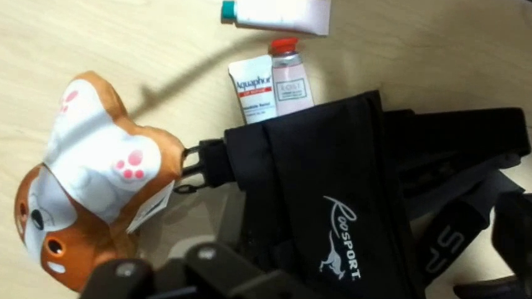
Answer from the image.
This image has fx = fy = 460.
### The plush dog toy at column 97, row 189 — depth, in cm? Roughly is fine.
26 centimeters

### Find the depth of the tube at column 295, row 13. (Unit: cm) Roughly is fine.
29 centimeters

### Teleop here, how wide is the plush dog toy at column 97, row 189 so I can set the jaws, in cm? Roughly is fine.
7 centimeters

